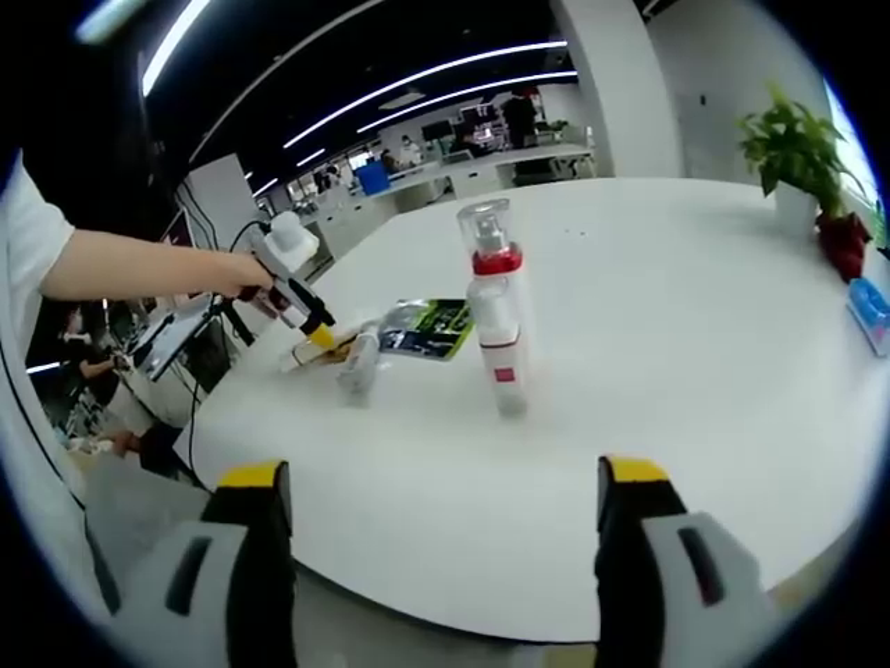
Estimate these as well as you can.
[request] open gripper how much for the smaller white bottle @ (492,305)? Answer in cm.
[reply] about 3.2 centimetres
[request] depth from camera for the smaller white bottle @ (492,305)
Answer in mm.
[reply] about 193 millimetres
